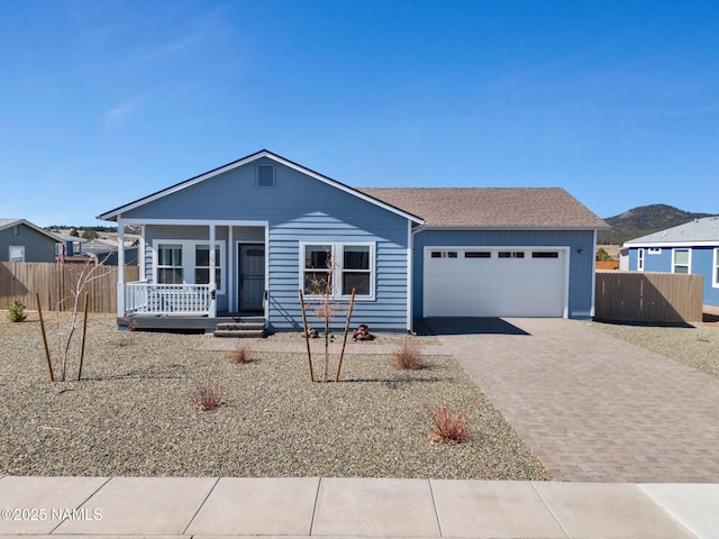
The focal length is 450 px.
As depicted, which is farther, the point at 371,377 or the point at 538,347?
the point at 538,347

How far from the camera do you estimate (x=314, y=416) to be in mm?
6074

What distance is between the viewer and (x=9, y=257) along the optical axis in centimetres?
2600

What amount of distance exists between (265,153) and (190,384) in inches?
268

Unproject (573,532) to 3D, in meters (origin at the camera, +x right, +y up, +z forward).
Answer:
(1.72, -2.12, 3.64)

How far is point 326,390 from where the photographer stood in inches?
286

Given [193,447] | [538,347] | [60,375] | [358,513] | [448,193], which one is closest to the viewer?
[358,513]

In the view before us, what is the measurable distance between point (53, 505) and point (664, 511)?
17.5 ft

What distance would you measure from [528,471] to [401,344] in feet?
21.2

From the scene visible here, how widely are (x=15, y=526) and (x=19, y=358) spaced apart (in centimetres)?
705

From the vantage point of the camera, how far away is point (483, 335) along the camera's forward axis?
12.5 metres

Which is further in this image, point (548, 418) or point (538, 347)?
point (538, 347)

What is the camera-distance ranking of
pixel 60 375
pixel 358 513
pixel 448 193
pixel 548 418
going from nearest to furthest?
pixel 358 513, pixel 548 418, pixel 60 375, pixel 448 193

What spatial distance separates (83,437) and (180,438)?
1.14m

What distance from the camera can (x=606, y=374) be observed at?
8531 mm

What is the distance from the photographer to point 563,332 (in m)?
12.9

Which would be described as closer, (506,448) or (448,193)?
(506,448)

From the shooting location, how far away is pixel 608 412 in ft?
21.1

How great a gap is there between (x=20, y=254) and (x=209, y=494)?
2972cm

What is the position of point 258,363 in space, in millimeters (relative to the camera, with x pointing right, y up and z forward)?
(-2023, -1887, 9102)

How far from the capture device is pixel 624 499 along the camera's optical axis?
413cm

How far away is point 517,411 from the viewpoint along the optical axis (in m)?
6.45

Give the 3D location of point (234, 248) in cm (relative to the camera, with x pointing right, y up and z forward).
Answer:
(-370, 61, 1338)
